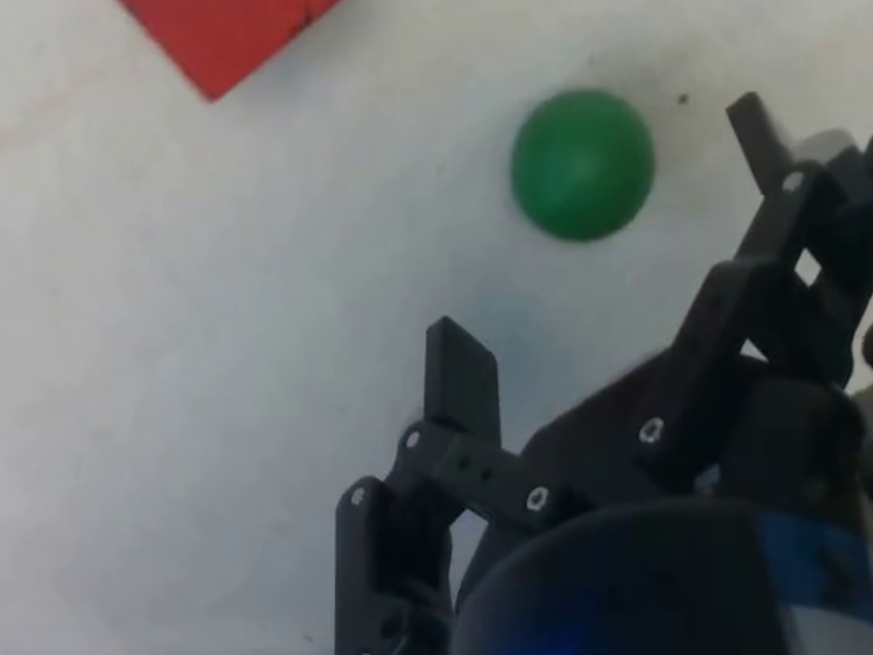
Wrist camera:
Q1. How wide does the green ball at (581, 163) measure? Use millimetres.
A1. 41 millimetres

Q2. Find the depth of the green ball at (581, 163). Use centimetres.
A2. 27.5 centimetres

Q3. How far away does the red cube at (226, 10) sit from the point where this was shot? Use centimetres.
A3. 24.4 centimetres

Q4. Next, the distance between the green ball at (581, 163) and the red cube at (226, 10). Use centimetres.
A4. 10.0 centimetres

